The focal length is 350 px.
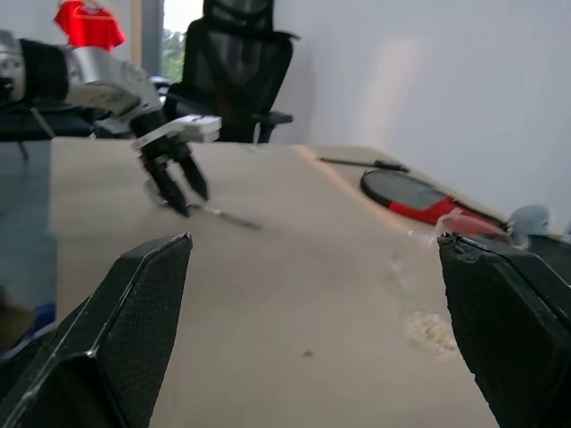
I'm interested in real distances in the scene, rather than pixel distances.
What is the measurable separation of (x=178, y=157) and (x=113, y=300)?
0.418 m

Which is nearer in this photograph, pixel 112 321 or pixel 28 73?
pixel 112 321

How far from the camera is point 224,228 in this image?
0.457 metres

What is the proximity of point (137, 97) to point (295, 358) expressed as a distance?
0.347 meters

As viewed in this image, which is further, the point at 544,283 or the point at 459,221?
the point at 459,221

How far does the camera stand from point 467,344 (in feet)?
0.274

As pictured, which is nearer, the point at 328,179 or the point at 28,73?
the point at 28,73

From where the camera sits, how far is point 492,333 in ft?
0.239

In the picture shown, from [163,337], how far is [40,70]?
14.70 inches

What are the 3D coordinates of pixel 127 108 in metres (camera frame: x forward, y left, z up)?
(0.430, 0.192, 0.129)

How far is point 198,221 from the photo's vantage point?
1.511 feet

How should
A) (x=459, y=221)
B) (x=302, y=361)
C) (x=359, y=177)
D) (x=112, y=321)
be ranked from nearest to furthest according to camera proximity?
(x=112, y=321)
(x=302, y=361)
(x=459, y=221)
(x=359, y=177)

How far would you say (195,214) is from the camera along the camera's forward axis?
1.563 ft

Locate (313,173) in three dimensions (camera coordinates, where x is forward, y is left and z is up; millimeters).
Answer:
(738, -66, 82)

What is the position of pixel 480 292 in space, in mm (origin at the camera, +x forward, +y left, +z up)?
(78, -44, -18)

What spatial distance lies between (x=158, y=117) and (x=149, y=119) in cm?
1.2

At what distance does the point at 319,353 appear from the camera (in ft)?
0.996

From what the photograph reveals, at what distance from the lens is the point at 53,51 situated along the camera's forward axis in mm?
351

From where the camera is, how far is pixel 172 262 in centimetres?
8.7

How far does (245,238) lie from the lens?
1.465ft

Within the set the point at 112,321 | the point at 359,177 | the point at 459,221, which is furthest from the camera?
the point at 359,177

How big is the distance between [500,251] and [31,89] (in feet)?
1.354

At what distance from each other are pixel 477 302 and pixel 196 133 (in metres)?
0.404
